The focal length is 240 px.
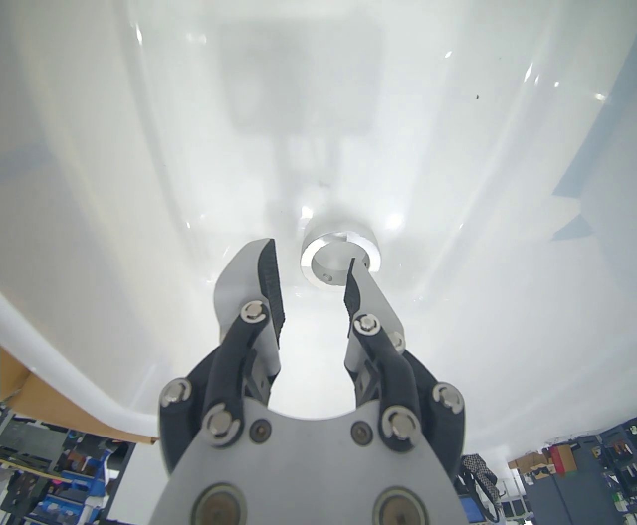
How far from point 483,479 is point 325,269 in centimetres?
290.3

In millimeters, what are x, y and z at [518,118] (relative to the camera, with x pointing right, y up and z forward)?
(97, 68, 102)

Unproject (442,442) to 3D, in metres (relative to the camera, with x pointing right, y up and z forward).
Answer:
(0.035, -0.048, 0.061)

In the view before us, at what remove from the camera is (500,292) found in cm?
17.4

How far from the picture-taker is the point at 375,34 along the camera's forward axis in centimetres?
8.8

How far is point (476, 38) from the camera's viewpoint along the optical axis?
0.281ft

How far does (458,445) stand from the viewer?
6.1 cm

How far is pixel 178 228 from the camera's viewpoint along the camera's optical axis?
15.0 centimetres

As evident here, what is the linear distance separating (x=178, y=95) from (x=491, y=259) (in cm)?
20.1

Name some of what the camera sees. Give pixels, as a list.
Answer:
- silver metal ring collar (340, 255)

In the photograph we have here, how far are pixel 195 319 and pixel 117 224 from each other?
0.328 feet

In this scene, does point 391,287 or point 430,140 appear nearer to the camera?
point 430,140

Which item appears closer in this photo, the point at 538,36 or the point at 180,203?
the point at 538,36

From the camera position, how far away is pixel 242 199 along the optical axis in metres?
0.135

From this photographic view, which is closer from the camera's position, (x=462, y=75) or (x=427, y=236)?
(x=462, y=75)

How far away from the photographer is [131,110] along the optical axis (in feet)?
0.354

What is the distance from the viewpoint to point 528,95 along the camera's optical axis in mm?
96

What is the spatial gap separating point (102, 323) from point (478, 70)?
0.272 meters
